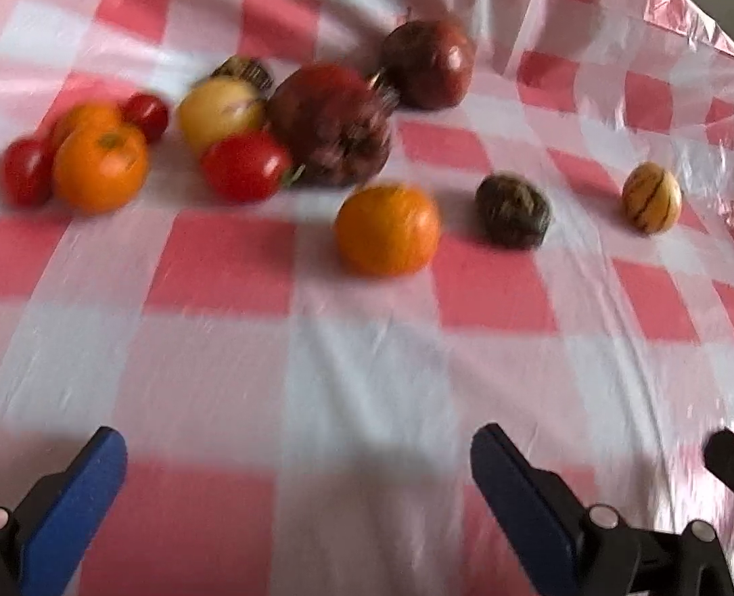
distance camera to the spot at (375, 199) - 148 millimetres
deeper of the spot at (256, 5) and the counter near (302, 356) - the spot at (256, 5)
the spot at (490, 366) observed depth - 149 millimetres
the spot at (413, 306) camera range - 161 millimetres
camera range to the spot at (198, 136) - 178 millimetres
